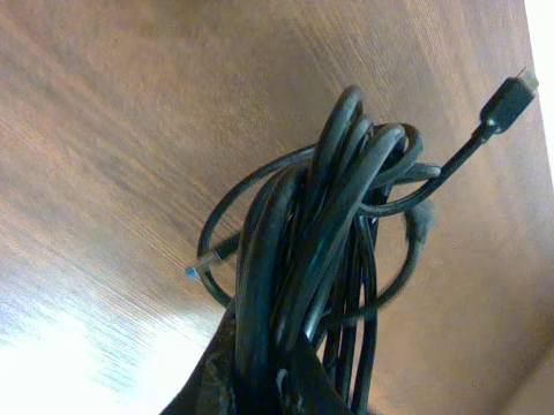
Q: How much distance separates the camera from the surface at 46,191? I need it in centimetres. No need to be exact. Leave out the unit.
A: 23
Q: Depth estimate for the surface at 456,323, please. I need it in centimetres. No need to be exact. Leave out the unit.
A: 57
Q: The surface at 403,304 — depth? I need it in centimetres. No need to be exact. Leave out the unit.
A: 48
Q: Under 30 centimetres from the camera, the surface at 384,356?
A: no
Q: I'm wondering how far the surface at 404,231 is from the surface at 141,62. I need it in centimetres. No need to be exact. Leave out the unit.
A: 32
